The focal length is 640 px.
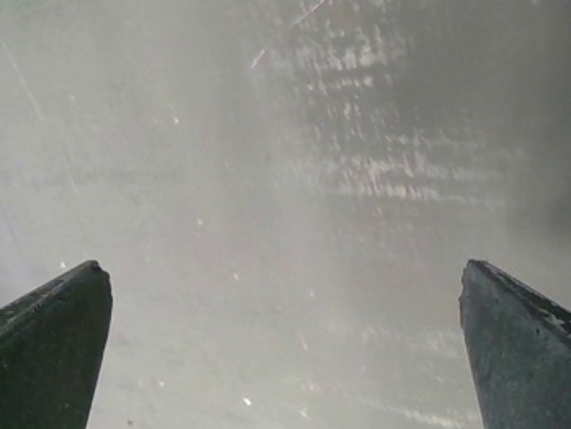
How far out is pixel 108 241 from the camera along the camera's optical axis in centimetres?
27.4

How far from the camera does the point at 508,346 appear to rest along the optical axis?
0.118m

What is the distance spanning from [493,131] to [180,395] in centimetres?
20.3

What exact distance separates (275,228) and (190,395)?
118mm

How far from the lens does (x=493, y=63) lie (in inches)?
5.72

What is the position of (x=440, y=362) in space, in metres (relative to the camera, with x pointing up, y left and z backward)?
(-0.045, -0.047, -0.196)

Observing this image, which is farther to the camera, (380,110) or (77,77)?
(77,77)

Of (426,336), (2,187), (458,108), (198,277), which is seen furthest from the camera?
(2,187)

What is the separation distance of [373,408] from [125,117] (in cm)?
13.5

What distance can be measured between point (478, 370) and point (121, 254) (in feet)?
0.578

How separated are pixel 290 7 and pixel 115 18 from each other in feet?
0.235

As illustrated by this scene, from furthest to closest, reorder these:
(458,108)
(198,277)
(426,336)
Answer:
(198,277) → (426,336) → (458,108)

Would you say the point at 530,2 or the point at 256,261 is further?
the point at 256,261

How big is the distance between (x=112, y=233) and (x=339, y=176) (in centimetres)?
12.3

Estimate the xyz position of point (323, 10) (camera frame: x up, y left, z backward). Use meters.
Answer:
(0.053, -0.010, -0.165)

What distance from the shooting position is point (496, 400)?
0.125 m

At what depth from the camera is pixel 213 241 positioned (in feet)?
0.766

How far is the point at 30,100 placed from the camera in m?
0.262

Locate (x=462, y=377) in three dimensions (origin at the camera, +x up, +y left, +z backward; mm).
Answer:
(-49, -53, -194)

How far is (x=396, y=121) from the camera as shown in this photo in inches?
6.57

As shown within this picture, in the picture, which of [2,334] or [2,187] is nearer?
[2,334]

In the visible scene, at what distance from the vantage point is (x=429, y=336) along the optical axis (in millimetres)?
194

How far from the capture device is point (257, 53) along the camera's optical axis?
0.183 meters
